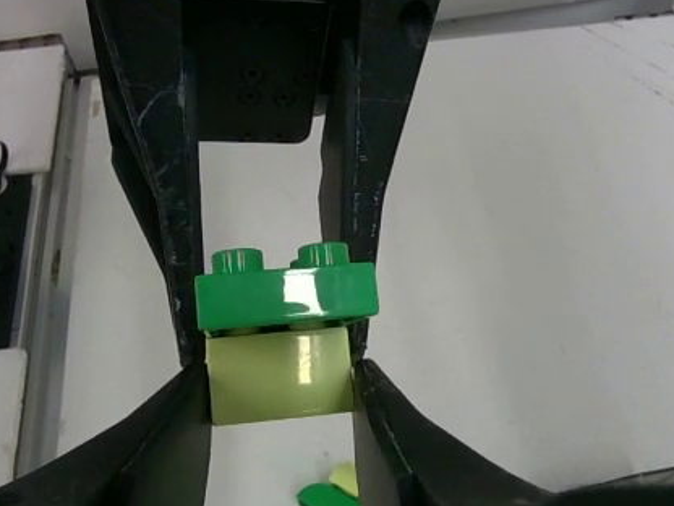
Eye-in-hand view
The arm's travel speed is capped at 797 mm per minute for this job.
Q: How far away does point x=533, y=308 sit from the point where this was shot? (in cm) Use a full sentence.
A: From the lens, point x=533, y=308 is about 56.3 cm away.
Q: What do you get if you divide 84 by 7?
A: Dividing 84 by 7 gives 12.
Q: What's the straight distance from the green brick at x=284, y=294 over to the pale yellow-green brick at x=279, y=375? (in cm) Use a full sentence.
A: Between the green brick at x=284, y=294 and the pale yellow-green brick at x=279, y=375, the distance is 2.3 cm.
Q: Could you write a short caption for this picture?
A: A black robotic gripper holds two stacked toy bricks above a white surface.
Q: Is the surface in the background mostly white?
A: Yes, it's mostly white.
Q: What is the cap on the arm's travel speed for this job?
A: The arm's travel speed is capped at 797 mm per minute.
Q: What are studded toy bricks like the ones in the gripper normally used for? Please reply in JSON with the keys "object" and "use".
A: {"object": "toy brick", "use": "stacking and joining together to build things in play"}
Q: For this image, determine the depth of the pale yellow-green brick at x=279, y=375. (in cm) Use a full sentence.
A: In this image, the depth of the pale yellow-green brick at x=279, y=375 is roughly 13.8 cm.
